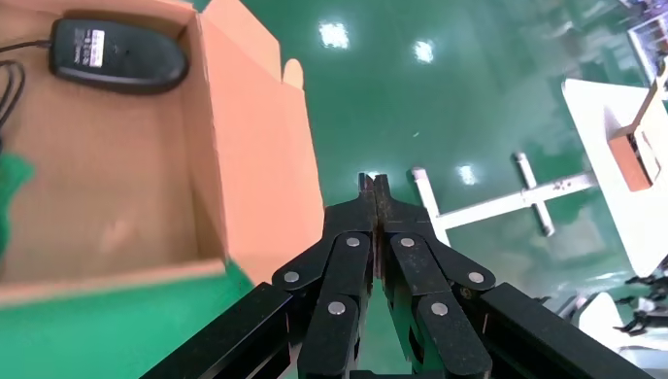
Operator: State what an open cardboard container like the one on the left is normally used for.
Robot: Storing or shipping items
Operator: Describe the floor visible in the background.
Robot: Shiny green floor
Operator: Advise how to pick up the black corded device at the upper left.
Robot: Grip it gently by its sides and keep the cord from snagging on the cardboard.
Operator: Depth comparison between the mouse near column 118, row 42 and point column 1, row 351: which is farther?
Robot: the mouse near column 118, row 42
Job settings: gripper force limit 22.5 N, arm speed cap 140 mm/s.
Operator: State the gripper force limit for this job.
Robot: 22.5 N
